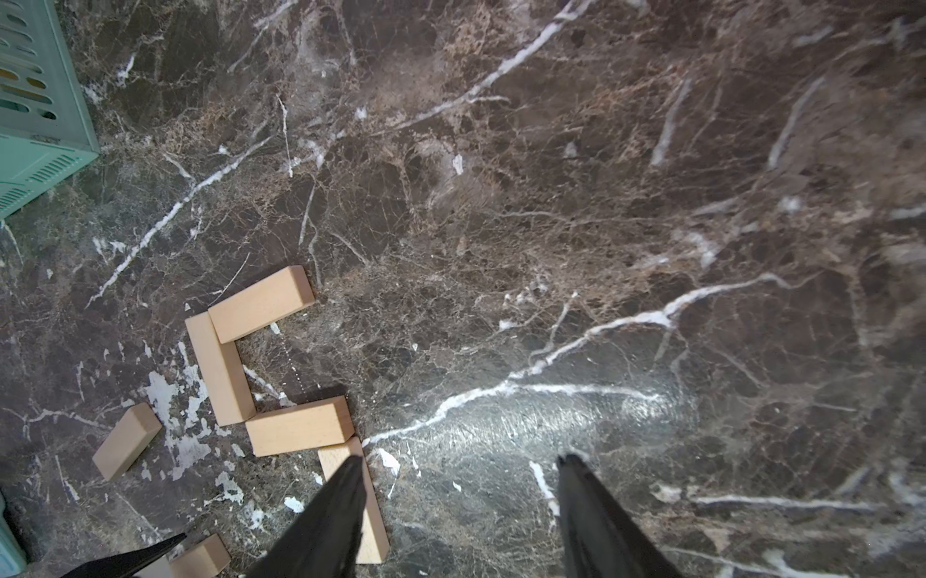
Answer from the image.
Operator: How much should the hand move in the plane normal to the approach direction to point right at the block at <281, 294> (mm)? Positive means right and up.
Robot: -134, -22
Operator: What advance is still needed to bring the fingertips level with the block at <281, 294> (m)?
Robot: 0.150
